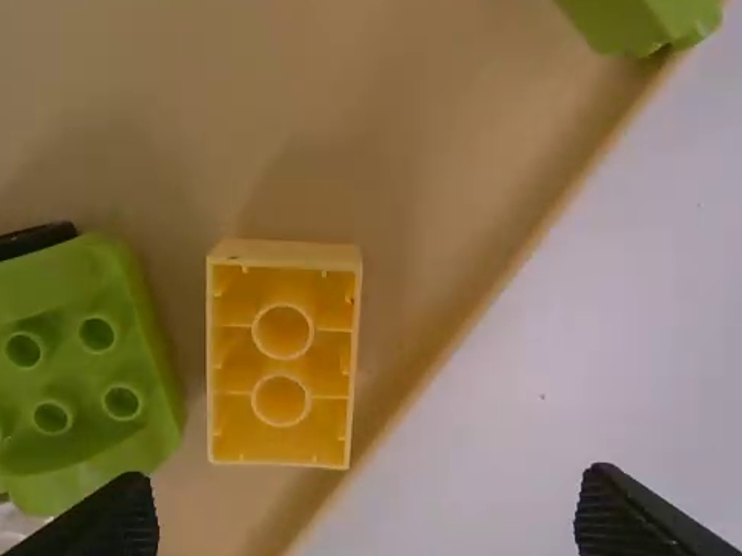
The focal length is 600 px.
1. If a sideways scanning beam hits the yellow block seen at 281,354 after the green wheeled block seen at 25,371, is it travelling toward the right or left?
right
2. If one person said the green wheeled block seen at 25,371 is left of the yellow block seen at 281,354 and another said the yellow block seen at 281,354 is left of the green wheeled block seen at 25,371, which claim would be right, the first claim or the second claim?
the first claim
